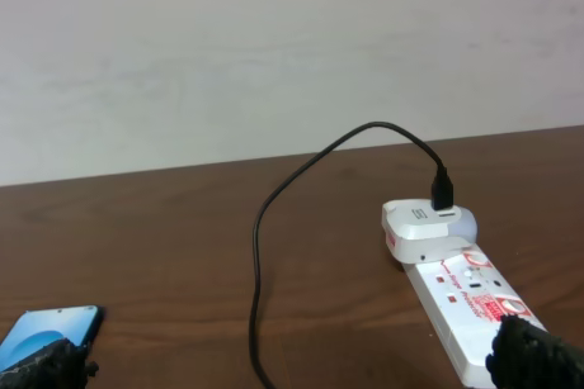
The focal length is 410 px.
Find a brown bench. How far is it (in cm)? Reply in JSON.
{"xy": [150, 245], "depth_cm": 44.6}
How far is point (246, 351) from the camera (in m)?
0.307
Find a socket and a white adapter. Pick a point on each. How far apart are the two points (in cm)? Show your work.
Socket: pixel (464, 299), depth ≈ 29.7 cm
White adapter: pixel (425, 224), depth ≈ 32.4 cm
Gap across the image ≈ 5.6 cm
Depth gap = 32.4 − 29.7 = 2.7 cm
Straight-line distance = √(gap across the image² + depth gap²) = √(5.6² + 2.7²) = 6.2 cm
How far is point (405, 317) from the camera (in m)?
0.321
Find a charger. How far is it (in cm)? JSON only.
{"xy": [255, 276], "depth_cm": 35.9}
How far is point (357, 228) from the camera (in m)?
0.431
